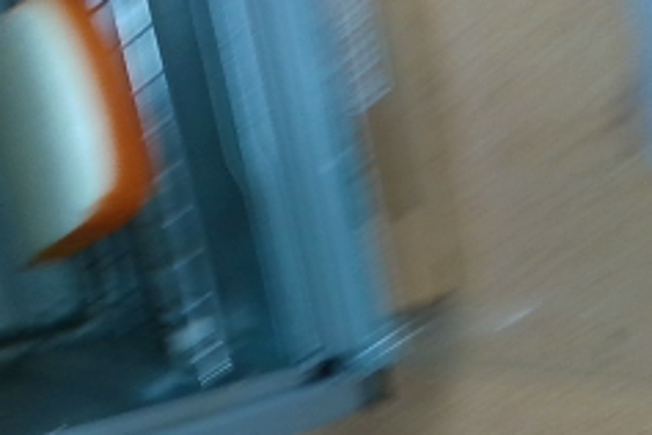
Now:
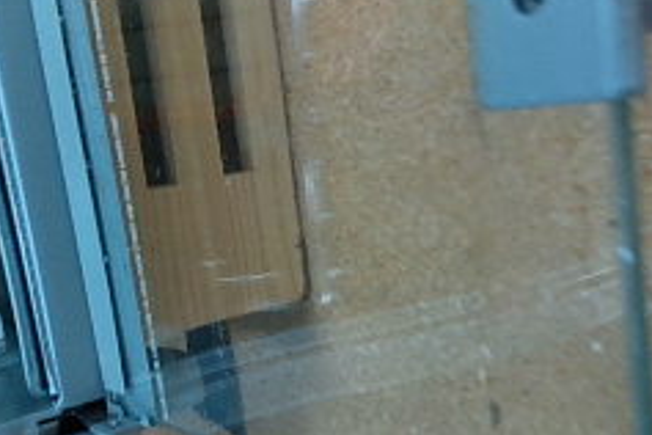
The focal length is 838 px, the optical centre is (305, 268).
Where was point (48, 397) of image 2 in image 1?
[311, 353]
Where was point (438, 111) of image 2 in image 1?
[572, 160]
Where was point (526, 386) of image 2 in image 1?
[638, 318]
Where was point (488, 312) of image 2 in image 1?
[609, 277]
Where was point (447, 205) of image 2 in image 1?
[578, 215]
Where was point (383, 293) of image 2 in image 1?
[525, 276]
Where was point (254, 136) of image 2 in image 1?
[427, 181]
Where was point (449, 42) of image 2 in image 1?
[581, 121]
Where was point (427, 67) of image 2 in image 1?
[564, 135]
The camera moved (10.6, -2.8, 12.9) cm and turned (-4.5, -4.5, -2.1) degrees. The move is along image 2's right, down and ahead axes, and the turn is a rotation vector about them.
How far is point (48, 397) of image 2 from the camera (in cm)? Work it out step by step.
Same point in image 1: (311, 353)
Lens distortion: small
Without the rotation = (311, 353) rotated by (4.5, 4.5, 2.1) degrees = (375, 288)
Shift in x = 375 − 48 = 327 px
Pixels from centre = 375 − 305 = 70 px
Depth = (focal length × move right − pixels from centre × move ahead) / shift = (838 × 10.6 − 70 × 12.9) / 327 = (8882.8 − 903) / 327 = 7979.8 / 327 = 24.4 cm
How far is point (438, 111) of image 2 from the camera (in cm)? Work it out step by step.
Same point in image 1: (572, 160)
Lens distortion: small
Without the rotation = (572, 160) rotated by (4.5, 4.5, 2.1) degrees = (656, 100)
Shift in x = 656 − 438 = 218 px
Pixels from centre = 656 − 305 = 351 px
Depth = (focal length × move right − pixels from centre × move ahead) / shift = (838 × 10.6 − 351 × 12.9) / 218 = (8882.8 − 4527.9) / 218 = 4354.9 / 218 = 20.0 cm
